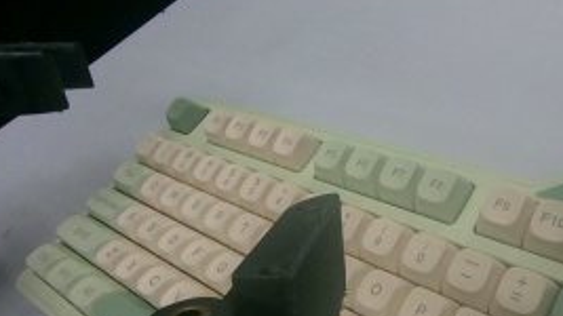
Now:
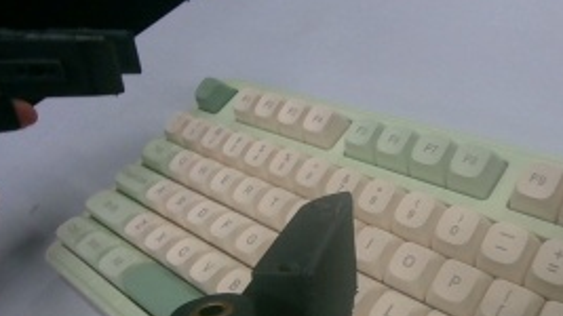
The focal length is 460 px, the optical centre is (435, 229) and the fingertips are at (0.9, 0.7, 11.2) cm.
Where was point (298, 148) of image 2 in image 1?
[269, 171]
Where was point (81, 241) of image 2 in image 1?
[51, 269]
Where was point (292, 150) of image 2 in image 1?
[262, 174]
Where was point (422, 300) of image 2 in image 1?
out of view
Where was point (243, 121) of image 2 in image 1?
[215, 142]
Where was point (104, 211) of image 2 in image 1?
[75, 238]
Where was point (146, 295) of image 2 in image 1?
out of view
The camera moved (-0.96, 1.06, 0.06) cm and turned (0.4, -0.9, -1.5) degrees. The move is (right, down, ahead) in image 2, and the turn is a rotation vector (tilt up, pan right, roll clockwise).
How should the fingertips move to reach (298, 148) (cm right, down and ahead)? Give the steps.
Same point in image 1: (269, 171)
Lens distortion: small
Without the rotation = (269, 171) rotated by (-0.4, 0.9, 1.5) degrees = (279, 170)
Parallax in y = 170 − 148 = 22 px
Pixels from centre = 170 − 229 = -59 px
Depth = (focal length × move down − pixels from centre × move ahead) / parallax = (460 × 1.06 − (-59) × 0.06) / 22 = (487.6 − (-3.54)) / 22 = 491.14 / 22 = 22.3 cm
Right of the camera = (x − centre x) × depth / focal length = (298 − 435) × 22.3 / 460 = -6.6 cm
Down from the camera = (y − centre y) × depth / focal length = (148 − 229) × 22.3 / 460 = -3.9 cm
Offset = (right, down, depth) − fingertips = (-6.6, -3.9, 22.3) − (0.9, 0.7, 11.2) = (-7.5, -4.6, 11.1) cm
Between the fingers? no
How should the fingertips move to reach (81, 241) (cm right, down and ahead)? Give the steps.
Same point in image 1: (51, 269)
Lens distortion: small
Without the rotation = (51, 269) rotated by (-0.4, 0.9, 1.5) degrees = (62, 262)
Parallax in y = 262 − 241 = 21 px
Pixels from centre = 262 − 229 = 33 px
Depth = (focal length × move down − pixels from centre × move ahead) / parallax = (460 × 1.06 − 33 × 0.06) / 21 = (487.6 − 1.98) / 21 = 485.62 / 21 = 23.1 cm
Right of the camera ≈ -18.0 cm
Down from the camera ≈ 0.6 cm
Offset = (right, down, depth) − fingertips = (-18.0, 0.6, 23.1) − (0.9, 0.7, 11.2) = (-18.9, -0.1, 11.9) cm
Between the fingers? no
